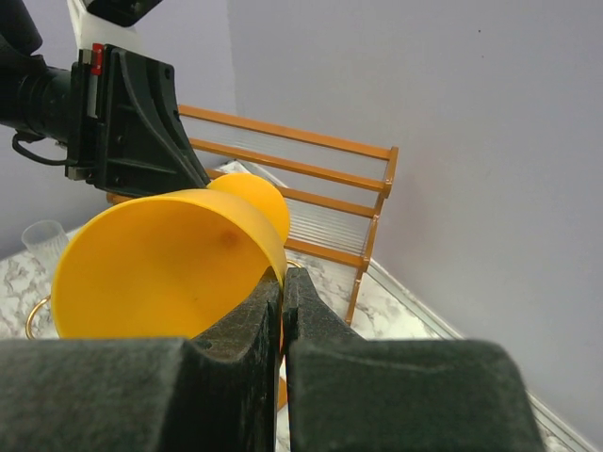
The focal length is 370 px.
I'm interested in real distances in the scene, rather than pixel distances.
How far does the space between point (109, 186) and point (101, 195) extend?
0.688 metres

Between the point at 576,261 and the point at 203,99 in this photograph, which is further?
the point at 203,99

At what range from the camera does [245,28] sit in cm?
81.0

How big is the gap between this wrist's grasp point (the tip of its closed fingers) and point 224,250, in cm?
5.7

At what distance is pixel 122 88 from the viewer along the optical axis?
258mm

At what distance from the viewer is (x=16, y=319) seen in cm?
67.5

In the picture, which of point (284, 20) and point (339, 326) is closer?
point (339, 326)

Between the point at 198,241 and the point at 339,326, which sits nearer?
the point at 339,326

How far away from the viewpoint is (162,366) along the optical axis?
33 mm

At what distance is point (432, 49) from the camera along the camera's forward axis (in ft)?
1.700

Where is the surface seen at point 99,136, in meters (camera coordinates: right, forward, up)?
(-0.147, 0.265, 0.066)

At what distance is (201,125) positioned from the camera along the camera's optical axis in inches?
26.47

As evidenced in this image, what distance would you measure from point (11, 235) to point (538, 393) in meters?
1.083

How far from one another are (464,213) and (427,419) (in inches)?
24.60

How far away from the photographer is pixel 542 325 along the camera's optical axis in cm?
58.2

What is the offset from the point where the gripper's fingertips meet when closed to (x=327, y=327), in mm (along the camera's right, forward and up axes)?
(12, -63, -5)

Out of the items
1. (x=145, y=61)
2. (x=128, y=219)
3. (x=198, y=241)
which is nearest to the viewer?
(x=128, y=219)

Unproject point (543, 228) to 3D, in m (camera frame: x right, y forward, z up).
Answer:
(0.335, 0.513, -0.001)

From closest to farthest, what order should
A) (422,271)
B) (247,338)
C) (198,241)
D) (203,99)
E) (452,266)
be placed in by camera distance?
(247,338) → (198,241) → (452,266) → (422,271) → (203,99)

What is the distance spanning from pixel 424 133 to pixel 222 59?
547 millimetres

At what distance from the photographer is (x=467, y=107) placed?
1.703 ft

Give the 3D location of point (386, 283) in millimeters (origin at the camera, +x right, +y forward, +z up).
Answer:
(179, 795, -120)

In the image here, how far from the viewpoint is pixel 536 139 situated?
18.48 inches

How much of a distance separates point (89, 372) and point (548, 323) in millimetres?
686

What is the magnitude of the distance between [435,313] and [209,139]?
0.557 m

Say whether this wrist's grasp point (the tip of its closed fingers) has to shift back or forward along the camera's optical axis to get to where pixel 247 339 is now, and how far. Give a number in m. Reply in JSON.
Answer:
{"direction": "back", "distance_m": 0.071}

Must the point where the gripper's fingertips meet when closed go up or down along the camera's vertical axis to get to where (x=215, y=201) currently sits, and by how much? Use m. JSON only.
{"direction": "up", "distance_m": 0.027}
